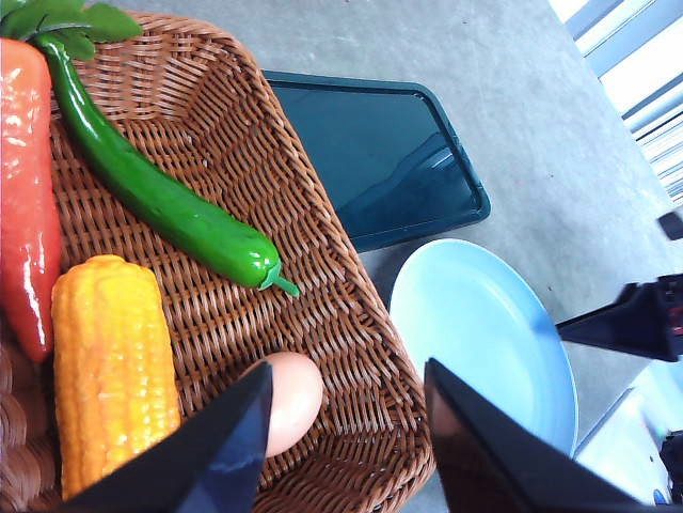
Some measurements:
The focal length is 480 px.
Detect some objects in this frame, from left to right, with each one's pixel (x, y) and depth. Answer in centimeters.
red chili pepper: [29, 222]; 21.6 cm
yellow corn cob: [116, 398]; 19.1 cm
brown wicker basket: [184, 91]; 31.3 cm
brown egg: [298, 384]; 24.8 cm
dark teal tray: [387, 157]; 44.8 cm
light blue plate: [456, 302]; 41.9 cm

